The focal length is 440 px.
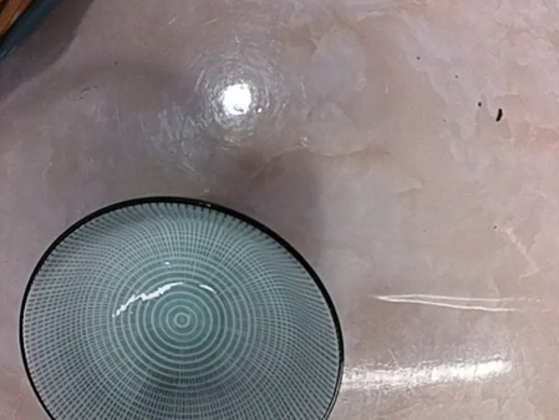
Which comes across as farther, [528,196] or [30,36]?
[528,196]

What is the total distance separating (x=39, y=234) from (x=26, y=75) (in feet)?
0.25

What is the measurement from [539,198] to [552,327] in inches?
2.91

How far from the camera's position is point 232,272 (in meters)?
0.17

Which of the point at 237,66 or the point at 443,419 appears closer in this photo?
the point at 237,66

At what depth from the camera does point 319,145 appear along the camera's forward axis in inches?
7.33

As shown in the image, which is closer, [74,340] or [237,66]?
[74,340]

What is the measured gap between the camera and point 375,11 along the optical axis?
179 millimetres

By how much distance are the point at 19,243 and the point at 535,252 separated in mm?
256

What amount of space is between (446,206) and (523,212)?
0.146ft

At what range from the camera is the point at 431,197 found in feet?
0.63

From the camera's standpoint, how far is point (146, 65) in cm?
17.7

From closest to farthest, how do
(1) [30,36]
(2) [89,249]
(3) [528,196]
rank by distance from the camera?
(2) [89,249] → (1) [30,36] → (3) [528,196]

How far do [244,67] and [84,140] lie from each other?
3.03 inches

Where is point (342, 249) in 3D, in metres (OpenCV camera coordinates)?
(0.028, 0.018, 0.193)

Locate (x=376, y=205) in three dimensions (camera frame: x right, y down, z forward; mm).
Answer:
(43, -2, 191)

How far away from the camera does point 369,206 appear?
191mm

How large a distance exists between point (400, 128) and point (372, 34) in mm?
44

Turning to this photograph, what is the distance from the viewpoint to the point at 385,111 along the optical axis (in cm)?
18.6

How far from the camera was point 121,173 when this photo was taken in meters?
0.18

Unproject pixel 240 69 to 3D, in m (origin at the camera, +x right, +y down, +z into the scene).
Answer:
(-0.016, -0.060, 0.180)

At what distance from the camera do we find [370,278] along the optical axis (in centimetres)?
19.6

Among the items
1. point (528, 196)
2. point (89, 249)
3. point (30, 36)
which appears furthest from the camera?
point (528, 196)
